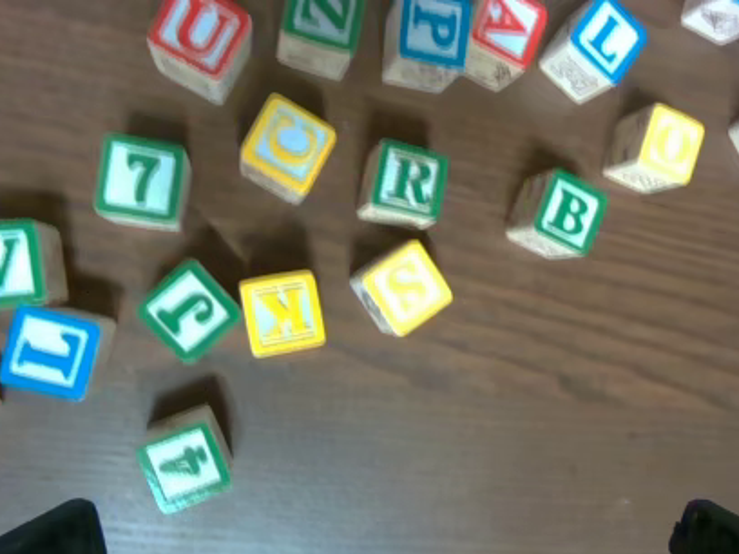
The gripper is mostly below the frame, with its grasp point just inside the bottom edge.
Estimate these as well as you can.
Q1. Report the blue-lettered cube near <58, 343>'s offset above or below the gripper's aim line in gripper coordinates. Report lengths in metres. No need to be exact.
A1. Down: 0.03 metres

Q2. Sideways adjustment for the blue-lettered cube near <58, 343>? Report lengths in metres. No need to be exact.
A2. Left: 0.12 metres

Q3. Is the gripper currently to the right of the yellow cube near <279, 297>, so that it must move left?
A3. Yep

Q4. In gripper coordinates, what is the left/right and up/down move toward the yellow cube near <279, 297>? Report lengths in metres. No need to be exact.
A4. Left: 0.04 metres, then down: 0.02 metres

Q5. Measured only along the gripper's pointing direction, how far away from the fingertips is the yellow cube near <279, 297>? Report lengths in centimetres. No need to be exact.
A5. ~15 centimetres

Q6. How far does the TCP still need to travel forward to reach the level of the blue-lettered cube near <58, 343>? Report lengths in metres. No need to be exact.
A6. ~0.12 metres

